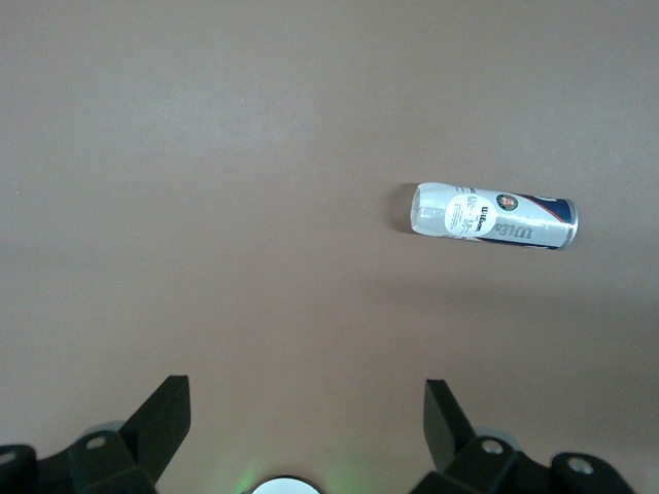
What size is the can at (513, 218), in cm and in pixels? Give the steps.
Actual span: about 22.3 cm
Edges: (412, 206), (577, 227)
Span in pixels = sqrt((577 - 412)^2 + (227 - 206)^2) = 166 px
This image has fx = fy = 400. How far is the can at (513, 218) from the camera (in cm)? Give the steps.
Depth = focal length * actual span / span in pixels = 400 * 22.3 / 166 = 53.7 cm
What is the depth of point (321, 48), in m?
0.567
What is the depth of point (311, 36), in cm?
56.5
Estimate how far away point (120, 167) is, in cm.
61.0
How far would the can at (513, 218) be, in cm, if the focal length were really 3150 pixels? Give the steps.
Depth = focal length * actual span / span in pixels = 3150 * 22.3 / 166 = 423.2 cm
